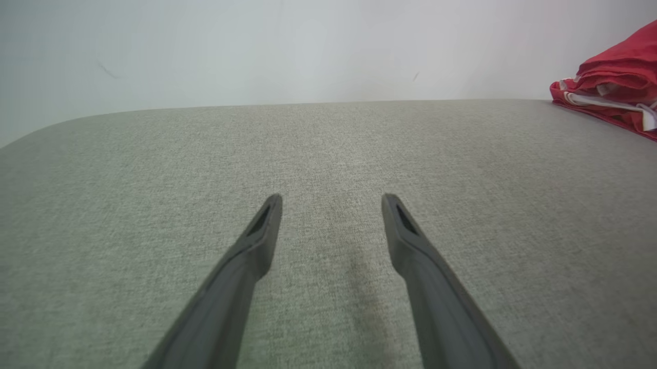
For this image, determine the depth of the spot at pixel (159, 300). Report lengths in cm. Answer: Approx. 11.0 cm.
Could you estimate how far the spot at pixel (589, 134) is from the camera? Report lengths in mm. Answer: Approx. 265 mm.
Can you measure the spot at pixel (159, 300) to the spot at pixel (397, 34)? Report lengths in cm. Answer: Approx. 50.3 cm.
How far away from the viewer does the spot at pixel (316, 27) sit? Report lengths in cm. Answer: Approx. 41.3 cm.
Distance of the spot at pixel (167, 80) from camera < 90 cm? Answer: Yes.
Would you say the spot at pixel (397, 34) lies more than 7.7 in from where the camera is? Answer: Yes.
